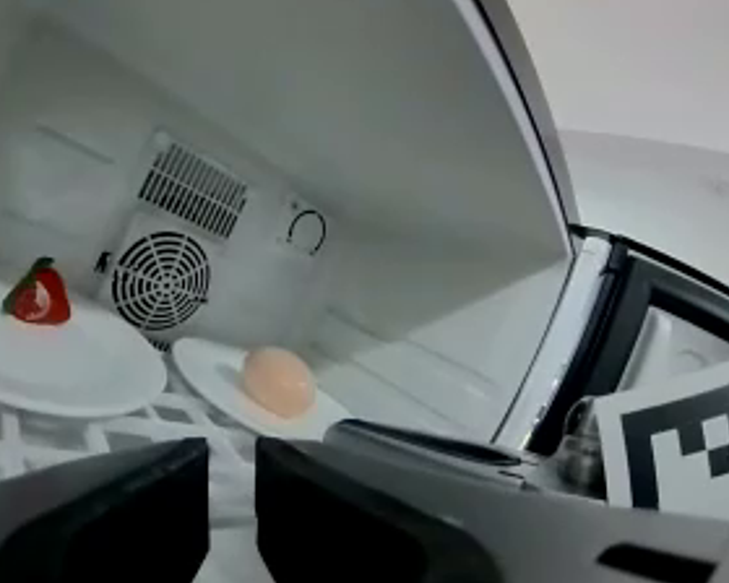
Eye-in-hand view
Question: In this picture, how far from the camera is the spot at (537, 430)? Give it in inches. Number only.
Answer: 11.0

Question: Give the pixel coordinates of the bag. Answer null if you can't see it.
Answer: null

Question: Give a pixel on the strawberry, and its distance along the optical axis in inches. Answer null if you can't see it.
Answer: (35, 292), 5.8 in

